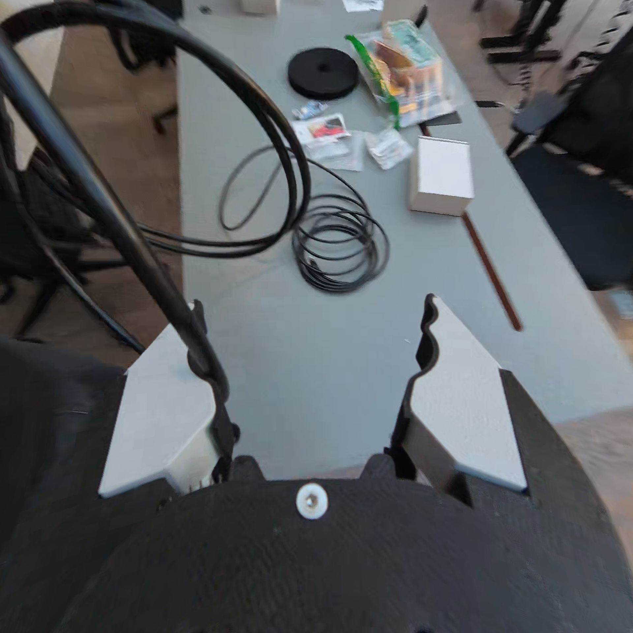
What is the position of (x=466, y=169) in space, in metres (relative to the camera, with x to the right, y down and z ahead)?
(0.309, -0.302, 0.546)

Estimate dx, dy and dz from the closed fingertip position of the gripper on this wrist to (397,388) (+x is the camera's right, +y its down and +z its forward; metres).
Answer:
(0.136, 0.133, 0.286)

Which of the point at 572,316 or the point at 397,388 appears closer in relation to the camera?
the point at 397,388

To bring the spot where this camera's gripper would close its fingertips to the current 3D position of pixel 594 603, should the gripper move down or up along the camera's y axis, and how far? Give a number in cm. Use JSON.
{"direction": "down", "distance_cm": 5.8}

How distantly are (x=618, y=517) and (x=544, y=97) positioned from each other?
60.18 inches

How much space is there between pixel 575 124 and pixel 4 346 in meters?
1.564

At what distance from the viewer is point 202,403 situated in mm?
74

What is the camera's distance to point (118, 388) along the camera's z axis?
0.259 feet

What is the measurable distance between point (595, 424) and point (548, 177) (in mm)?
1036

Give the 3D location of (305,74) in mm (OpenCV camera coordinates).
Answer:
(-29, -626, 686)

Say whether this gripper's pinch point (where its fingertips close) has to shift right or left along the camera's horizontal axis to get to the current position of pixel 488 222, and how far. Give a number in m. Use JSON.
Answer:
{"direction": "right", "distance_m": 0.369}

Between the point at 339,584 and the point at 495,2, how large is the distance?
385.5cm

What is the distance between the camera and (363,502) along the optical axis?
0.164 feet

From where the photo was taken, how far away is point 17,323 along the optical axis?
48.07 inches

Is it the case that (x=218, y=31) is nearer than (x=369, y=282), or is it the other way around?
(x=369, y=282)

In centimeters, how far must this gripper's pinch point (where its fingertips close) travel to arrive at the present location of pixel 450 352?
8.2

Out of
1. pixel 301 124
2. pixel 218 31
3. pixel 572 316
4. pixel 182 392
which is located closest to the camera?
pixel 182 392

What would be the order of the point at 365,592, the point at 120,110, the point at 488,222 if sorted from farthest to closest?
1. the point at 120,110
2. the point at 488,222
3. the point at 365,592

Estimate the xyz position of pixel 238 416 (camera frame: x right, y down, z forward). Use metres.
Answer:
(-0.122, 0.157, 0.419)

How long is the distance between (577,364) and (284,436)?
51.6 cm

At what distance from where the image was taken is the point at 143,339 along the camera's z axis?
1212 mm

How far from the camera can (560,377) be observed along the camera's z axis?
452 millimetres

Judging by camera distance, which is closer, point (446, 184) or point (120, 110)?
point (446, 184)

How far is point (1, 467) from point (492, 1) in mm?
3935

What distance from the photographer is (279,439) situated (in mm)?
408

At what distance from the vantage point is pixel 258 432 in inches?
16.20

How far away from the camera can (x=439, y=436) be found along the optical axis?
2.56 inches
